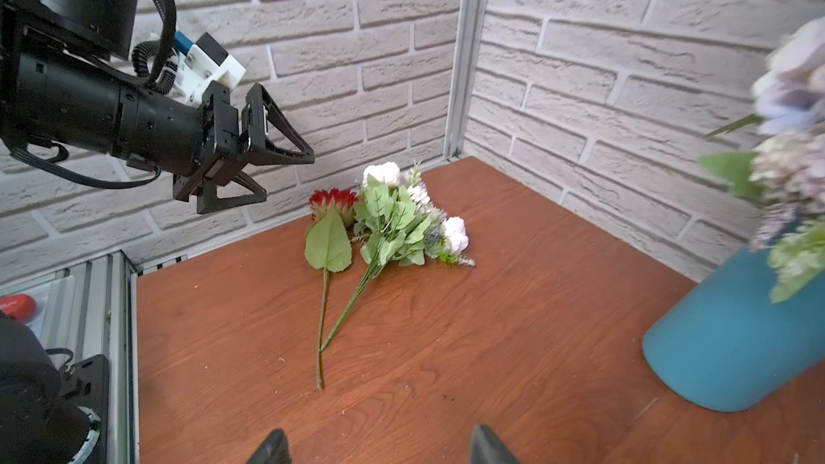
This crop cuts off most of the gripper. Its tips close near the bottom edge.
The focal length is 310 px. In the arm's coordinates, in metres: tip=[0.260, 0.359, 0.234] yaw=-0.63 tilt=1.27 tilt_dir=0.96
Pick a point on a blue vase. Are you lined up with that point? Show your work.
Blue vase: at (727, 348)
Going straight down, the gripper lands: below the picture
Error right in the picture ~ 0.311 m
Error up in the picture ~ 0.117 m
Picture right, in the arm's axes = (cos(yaw), sin(yaw)) = (cos(-0.63), sin(-0.63)) = (0.808, -0.589)
Picture up, in the arm's axes = (-sin(yaw), cos(yaw)) = (0.589, 0.808)
Move = error right * picture right + error up * picture up = 0.311 * (0.808, -0.589) + 0.117 * (0.589, 0.808) = (0.320, -0.089) m
New position = tip + move = (0.260, 0.359) + (0.320, -0.089) = (0.580, 0.270) m
Distance to move = sqrt(0.320**2 + (-0.089)**2) = 0.332 m
Lined up (within 0.02 m)? 0.332 >= 0.02, so no
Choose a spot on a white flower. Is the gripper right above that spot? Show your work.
White flower: at (453, 225)
Going straight down, the gripper lands: below the picture
Error right in the picture ~ 0.109 m
Error up in the picture ~ 0.344 m
Picture right, in the arm's axes = (cos(yaw), sin(yaw)) = (cos(-0.63), sin(-0.63)) = (0.808, -0.589)
Picture up, in the arm's axes = (-sin(yaw), cos(yaw)) = (0.589, 0.808)
Move = error right * picture right + error up * picture up = 0.109 * (0.808, -0.589) + 0.344 * (0.589, 0.808) = (0.291, 0.214) m
New position = tip + move = (0.260, 0.359) + (0.291, 0.214) = (0.551, 0.573) m
Distance to move = sqrt(0.291**2 + 0.214**2) = 0.361 m
Lined up (within 0.02 m)? 0.361 >= 0.02, so no
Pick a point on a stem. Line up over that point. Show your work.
Stem: at (325, 267)
Going straight down, the gripper lands: below the picture
Error right in the picture ~ -0.085 m
Error up in the picture ~ 0.297 m
Picture right, in the arm's axes = (cos(yaw), sin(yaw)) = (cos(-0.63), sin(-0.63)) = (0.808, -0.589)
Picture up, in the arm's axes = (-sin(yaw), cos(yaw)) = (0.589, 0.808)
Move = error right * picture right + error up * picture up = -0.085 * (0.808, -0.589) + 0.297 * (0.589, 0.808) = (0.106, 0.290) m
New position = tip + move = (0.260, 0.359) + (0.106, 0.290) = (0.366, 0.649) m
Distance to move = sqrt(0.106**2 + 0.290**2) = 0.309 m
Lined up already (within 0.02 m)? 0.309 >= 0.02, so no
